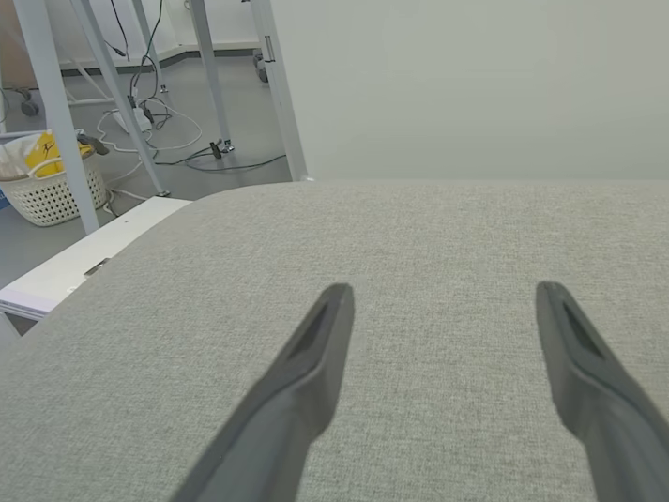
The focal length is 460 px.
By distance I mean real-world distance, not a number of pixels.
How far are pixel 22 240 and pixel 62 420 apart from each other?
4.579 feet

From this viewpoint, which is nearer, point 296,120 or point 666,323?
point 666,323

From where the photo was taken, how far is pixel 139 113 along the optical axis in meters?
2.156

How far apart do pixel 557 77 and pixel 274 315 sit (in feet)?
1.633

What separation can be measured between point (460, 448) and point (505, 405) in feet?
0.104

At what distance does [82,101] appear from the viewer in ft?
8.353

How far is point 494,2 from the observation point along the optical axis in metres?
0.548

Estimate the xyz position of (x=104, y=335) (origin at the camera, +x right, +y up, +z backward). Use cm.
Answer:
(-14.8, -5.6, -33.2)

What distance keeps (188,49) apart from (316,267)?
119.86 inches

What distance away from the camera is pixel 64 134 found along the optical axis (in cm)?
108.8

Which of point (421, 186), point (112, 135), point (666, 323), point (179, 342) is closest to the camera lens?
point (666, 323)

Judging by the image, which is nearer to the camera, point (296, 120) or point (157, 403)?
point (157, 403)

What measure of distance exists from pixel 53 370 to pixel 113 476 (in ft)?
0.362

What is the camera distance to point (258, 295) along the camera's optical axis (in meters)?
0.329

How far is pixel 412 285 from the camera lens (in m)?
0.301

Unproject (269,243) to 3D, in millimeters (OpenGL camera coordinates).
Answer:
(-50, 6, -386)

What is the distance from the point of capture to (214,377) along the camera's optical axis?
10.73 inches

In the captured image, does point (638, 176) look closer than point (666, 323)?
No

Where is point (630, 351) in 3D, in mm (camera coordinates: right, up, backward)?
(157, -54, -219)

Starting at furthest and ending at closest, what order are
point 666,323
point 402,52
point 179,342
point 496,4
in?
point 402,52, point 496,4, point 179,342, point 666,323

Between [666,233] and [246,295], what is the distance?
30.7 centimetres

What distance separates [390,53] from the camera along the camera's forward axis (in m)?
0.632

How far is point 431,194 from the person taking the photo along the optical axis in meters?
0.419
